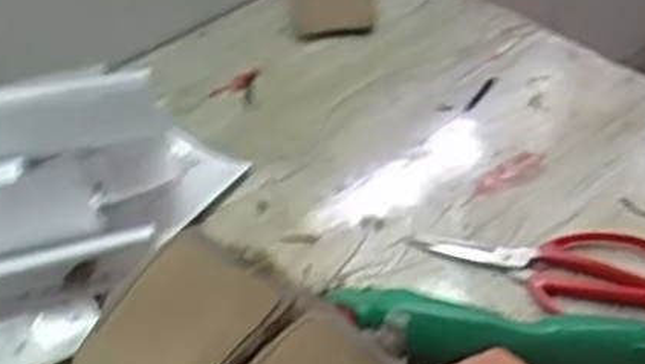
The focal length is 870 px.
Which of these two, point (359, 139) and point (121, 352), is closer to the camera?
point (121, 352)

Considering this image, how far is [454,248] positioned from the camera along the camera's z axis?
0.68 m

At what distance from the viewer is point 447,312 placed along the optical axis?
1.865 ft

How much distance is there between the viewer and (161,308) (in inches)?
20.52

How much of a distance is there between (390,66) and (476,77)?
0.12 m

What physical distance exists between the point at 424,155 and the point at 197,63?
31.4cm

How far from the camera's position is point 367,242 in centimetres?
69.9

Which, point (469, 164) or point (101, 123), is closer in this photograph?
point (101, 123)

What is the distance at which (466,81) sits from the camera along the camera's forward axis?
82.6 centimetres

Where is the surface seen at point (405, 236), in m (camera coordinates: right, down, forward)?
(0.068, 0.044, 0.706)

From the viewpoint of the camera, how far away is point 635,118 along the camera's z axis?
0.77m

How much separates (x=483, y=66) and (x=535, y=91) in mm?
56

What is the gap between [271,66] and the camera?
95.2cm

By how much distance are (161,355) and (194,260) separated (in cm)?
6.9

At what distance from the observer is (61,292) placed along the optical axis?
0.65m

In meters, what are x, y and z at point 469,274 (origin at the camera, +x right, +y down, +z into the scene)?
(0.112, 0.070, 0.660)

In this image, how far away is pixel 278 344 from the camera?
49.8cm

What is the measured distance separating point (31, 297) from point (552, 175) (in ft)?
1.39

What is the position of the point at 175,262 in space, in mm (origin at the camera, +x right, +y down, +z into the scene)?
(-93, 51, 544)

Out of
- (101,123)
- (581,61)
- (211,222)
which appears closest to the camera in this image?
(101,123)

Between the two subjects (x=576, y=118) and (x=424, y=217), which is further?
(x=576, y=118)

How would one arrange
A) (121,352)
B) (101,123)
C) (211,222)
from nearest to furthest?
(121,352) → (101,123) → (211,222)

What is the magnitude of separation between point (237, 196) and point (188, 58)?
265 millimetres
